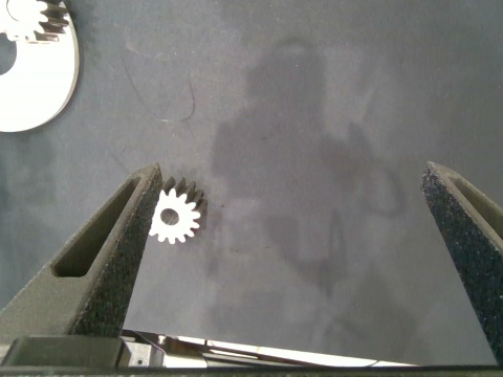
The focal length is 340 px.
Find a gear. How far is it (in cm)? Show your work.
Pixel: (182, 202)
Edges: (170, 243), (188, 184)
Apparent span = sqrt((188 - 170)^2 + (243 - 184)^2) = 62 px
Real span: about 5.2 cm
Depth = focal length * real span / apparent span = 340 * 5.2 / 62 = 28.5 cm
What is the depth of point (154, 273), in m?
0.334
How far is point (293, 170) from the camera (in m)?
0.290
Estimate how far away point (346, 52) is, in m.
0.256
